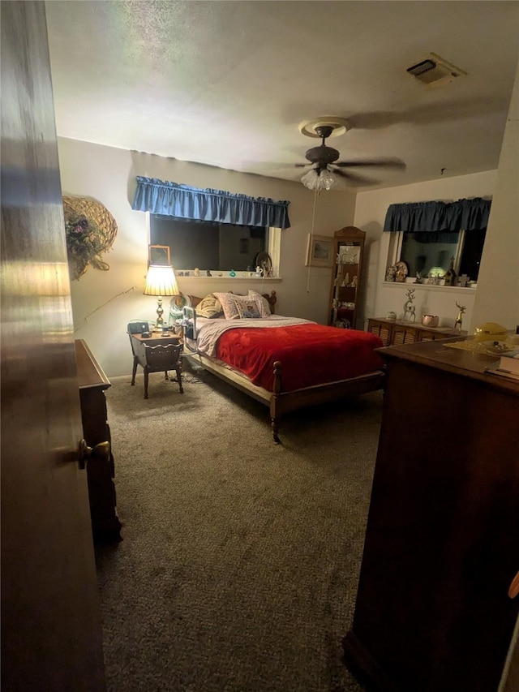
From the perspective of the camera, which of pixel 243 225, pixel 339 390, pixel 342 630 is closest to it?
pixel 342 630

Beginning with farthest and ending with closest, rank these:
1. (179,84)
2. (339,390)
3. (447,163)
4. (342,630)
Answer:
(447,163), (339,390), (179,84), (342,630)

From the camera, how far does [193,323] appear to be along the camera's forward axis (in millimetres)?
3930

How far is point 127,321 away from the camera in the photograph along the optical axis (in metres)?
3.99

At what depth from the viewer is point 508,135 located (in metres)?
1.27

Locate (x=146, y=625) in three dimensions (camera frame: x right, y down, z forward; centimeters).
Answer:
(-43, 106, 132)

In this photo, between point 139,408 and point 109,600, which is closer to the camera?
point 109,600

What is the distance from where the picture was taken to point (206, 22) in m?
1.65

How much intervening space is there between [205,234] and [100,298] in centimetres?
153

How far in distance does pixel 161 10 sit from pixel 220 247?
9.81ft

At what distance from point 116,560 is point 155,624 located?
38cm

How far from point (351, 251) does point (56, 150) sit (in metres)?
4.82

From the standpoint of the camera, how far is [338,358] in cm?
302

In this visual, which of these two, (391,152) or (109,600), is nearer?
(109,600)

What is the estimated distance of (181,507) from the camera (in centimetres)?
196

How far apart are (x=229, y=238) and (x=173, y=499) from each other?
11.4 ft

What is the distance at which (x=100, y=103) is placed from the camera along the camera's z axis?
255 cm

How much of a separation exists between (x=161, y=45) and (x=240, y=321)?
2374 mm

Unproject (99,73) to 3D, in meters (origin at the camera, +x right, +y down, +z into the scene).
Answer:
(-0.98, -1.67, 2.13)

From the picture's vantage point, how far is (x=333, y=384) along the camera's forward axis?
2980 mm

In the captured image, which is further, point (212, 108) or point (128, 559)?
point (212, 108)

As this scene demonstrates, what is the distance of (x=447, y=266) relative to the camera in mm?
4484

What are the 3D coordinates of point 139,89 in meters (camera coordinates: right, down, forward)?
(-0.80, -1.71, 2.31)
